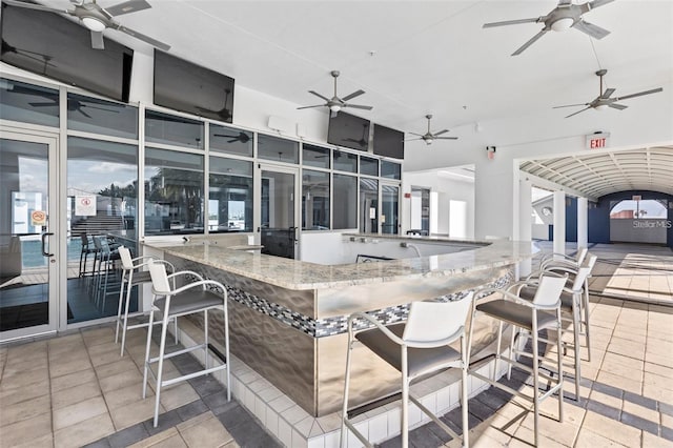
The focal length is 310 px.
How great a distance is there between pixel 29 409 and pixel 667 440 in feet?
13.9

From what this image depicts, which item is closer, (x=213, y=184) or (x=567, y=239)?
(x=213, y=184)

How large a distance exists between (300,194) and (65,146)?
11.5ft

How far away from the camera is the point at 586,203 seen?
14.4 meters

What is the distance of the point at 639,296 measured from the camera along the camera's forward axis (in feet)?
18.1

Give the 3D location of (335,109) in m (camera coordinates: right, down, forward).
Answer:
(-0.01, -1.79, 4.91)

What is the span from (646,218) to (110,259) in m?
22.9

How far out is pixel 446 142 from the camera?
24.7ft

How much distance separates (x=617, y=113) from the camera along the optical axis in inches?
200

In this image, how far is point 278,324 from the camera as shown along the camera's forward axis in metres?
2.16

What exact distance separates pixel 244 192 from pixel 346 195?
101 inches

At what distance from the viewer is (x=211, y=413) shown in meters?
2.15

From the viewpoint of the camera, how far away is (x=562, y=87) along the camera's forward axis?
16.7 feet

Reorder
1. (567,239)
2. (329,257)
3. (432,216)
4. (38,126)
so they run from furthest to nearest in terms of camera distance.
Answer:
(567,239) > (432,216) > (329,257) > (38,126)

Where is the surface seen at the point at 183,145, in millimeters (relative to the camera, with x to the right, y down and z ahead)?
(-2254, -1154, 4609)

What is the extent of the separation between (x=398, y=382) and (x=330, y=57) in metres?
3.99

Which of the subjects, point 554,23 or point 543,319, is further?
point 554,23

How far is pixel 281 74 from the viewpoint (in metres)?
4.76

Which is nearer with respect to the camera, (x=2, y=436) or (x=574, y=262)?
(x=2, y=436)

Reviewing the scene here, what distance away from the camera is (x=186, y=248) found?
3.32 meters

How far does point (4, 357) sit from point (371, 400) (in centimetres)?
350

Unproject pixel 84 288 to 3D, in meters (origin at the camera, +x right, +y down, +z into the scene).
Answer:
(-3.09, 0.79, 3.83)

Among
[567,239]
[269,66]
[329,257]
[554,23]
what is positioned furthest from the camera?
[567,239]
